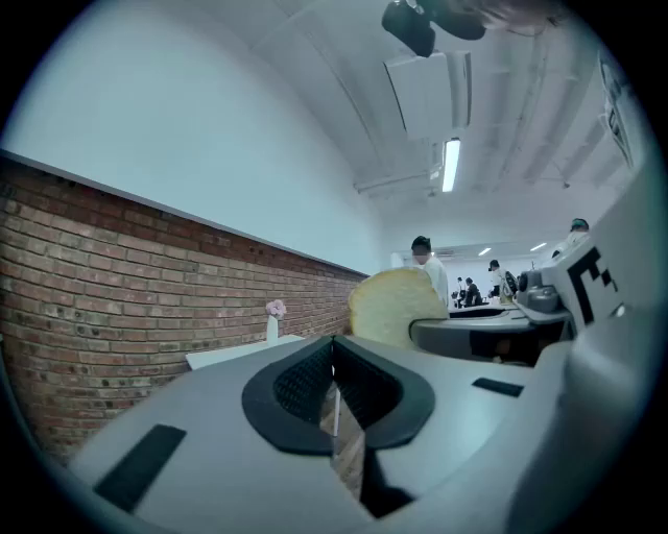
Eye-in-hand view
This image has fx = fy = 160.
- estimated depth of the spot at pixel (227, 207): 68.8 centimetres
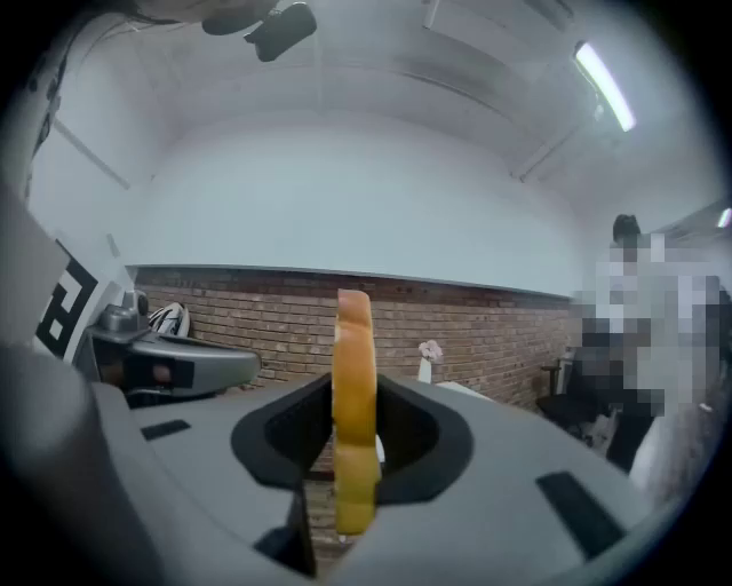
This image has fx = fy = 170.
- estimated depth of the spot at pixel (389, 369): 99.7 centimetres
